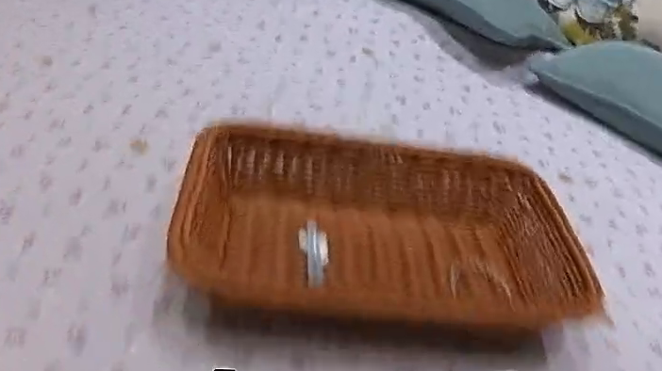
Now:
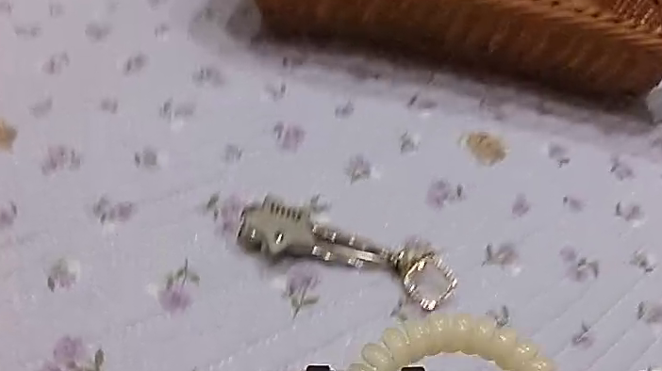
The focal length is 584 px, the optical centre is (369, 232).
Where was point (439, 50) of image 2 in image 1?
[362, 329]
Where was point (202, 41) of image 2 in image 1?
[166, 345]
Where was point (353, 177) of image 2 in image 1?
out of view
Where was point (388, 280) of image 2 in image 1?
out of view
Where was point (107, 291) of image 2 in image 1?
out of view
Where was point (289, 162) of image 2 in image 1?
out of view
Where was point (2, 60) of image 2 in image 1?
out of view
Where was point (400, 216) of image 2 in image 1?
out of view
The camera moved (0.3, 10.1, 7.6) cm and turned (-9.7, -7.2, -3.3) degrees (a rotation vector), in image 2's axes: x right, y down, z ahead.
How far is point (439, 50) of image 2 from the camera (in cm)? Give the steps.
Same point in image 1: (362, 329)
Lens distortion: too large to triangulate
Estimated depth ≈ 30.9 cm
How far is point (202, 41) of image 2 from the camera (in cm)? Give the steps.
Same point in image 1: (166, 345)
Lens distortion: too large to triangulate
Estimated depth ≈ 27.6 cm
